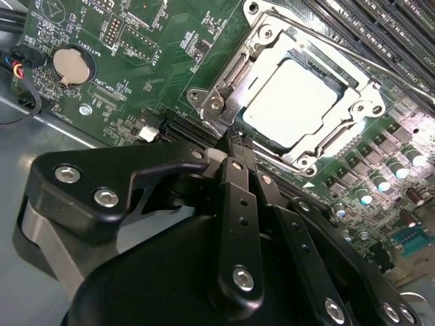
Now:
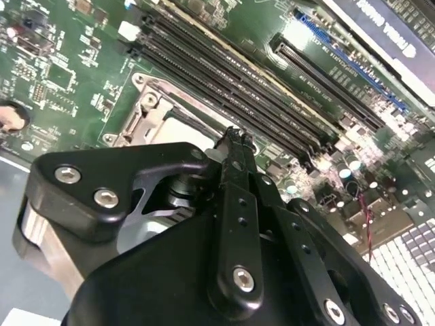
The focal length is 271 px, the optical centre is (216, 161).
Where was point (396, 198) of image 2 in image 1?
out of view
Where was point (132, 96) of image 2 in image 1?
[237, 33]
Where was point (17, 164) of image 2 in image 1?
[70, 133]
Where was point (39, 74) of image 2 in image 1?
[118, 3]
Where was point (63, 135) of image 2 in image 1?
[134, 93]
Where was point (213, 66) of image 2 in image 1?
out of view
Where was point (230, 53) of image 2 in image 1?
out of view
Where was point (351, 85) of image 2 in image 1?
out of view
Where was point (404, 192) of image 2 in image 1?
out of view
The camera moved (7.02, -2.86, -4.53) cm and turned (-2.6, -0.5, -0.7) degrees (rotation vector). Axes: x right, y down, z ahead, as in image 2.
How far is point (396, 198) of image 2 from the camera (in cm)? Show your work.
Match in image 1: out of view, so can't triangulate
Depth by eye ≈ 20.6 cm
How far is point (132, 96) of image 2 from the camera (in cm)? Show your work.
Match in image 1: (237, 33)
Lens distortion: small
Without the rotation = (237, 33) rotated by (2.6, 0.5, 0.7) degrees = (242, 18)
Disparity in x = 242 - 132 = 110 px
Pixels from centre = 242 - 216 = 26 px
Depth = (focal length · move right - pixels from centre · move ahead) / disparity = (271 · 7.02 - 26 · (-4.53)) / 110 = (1902.42 - (-117.78)) / 110 = 2020.2 / 110 = 18.4 cm
